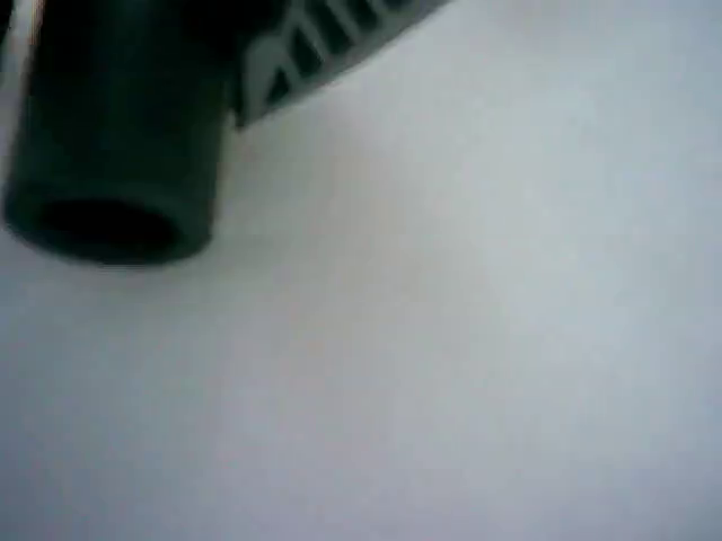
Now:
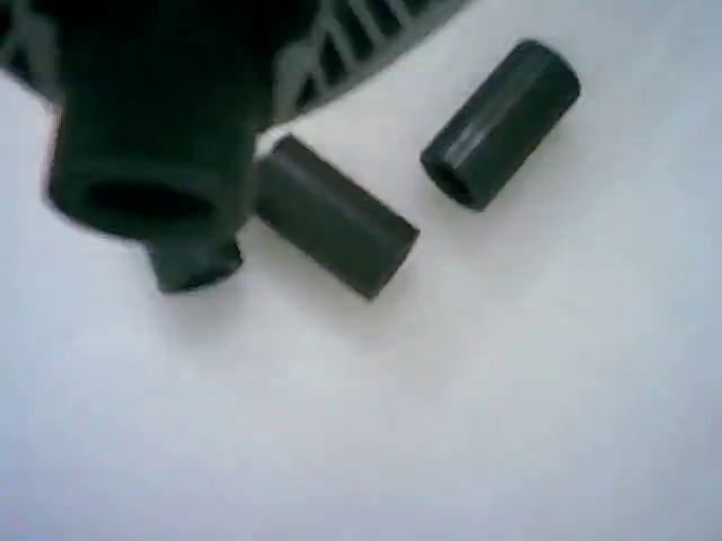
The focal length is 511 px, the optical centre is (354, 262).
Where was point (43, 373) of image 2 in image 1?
out of view
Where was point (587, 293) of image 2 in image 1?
out of view
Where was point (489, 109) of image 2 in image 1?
out of view
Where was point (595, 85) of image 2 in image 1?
out of view
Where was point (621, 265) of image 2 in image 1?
out of view
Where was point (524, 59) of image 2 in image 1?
out of view
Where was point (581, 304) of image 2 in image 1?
out of view
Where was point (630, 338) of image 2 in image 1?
out of view
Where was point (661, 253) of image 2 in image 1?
out of view
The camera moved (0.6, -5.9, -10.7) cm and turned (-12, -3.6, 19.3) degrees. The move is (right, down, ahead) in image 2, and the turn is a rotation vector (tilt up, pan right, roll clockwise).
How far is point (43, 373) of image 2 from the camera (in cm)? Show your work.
Same point in image 1: out of view, so can't triangulate
Estimated depth: about 16.5 cm
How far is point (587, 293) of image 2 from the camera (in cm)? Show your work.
Same point in image 1: out of view, so can't triangulate
Estimated depth: about 17.1 cm
